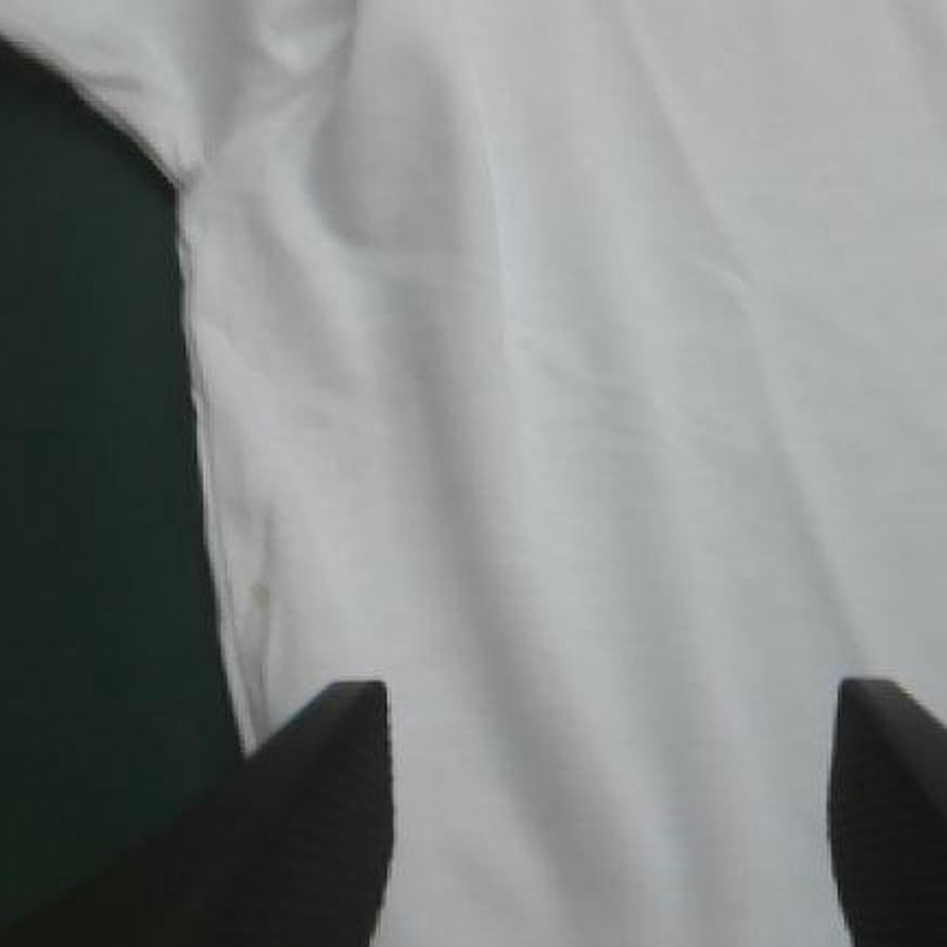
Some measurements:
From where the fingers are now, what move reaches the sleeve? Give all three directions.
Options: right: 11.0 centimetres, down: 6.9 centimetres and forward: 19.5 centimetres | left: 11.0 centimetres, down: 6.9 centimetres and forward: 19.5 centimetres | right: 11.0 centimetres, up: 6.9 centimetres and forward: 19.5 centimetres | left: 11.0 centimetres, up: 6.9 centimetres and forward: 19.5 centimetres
left: 11.0 centimetres, up: 6.9 centimetres and forward: 19.5 centimetres
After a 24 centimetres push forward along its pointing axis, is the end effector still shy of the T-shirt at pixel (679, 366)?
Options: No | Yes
No
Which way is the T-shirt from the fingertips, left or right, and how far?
Right: 1.8 centimetres
